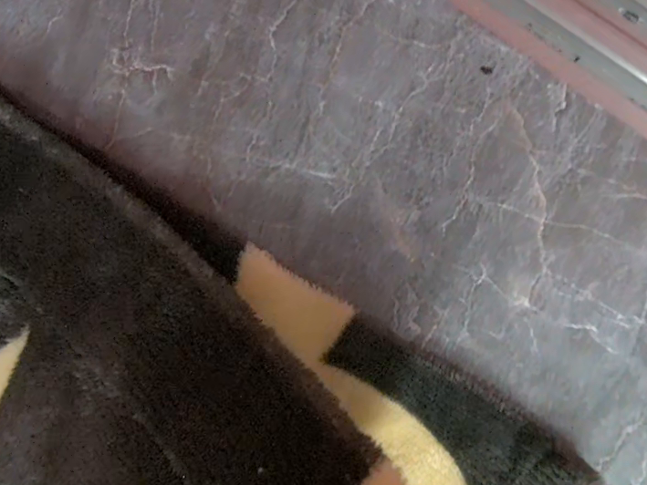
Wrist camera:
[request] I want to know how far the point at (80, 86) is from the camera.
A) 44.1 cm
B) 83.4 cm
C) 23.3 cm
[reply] C
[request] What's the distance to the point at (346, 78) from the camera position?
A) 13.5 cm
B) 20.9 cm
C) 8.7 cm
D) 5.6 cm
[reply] B
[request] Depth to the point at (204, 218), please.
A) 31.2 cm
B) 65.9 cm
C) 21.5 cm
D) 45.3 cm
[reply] C
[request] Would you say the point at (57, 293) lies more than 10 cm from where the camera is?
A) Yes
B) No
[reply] A
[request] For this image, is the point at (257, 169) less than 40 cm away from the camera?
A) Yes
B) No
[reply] A
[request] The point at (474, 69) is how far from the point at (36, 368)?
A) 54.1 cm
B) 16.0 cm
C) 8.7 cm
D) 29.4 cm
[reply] B
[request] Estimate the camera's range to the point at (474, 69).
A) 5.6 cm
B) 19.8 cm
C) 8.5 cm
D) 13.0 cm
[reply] B
